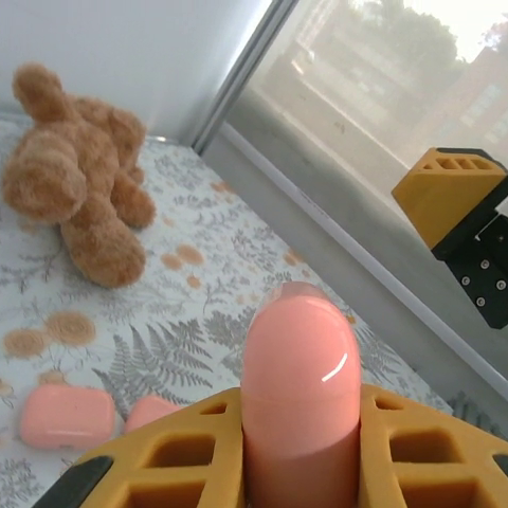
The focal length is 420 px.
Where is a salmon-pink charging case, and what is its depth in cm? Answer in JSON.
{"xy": [301, 380], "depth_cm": 6.7}
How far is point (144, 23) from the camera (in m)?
0.653
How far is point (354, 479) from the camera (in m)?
0.071
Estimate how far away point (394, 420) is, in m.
0.074
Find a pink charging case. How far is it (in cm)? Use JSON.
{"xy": [62, 417], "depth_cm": 28.1}
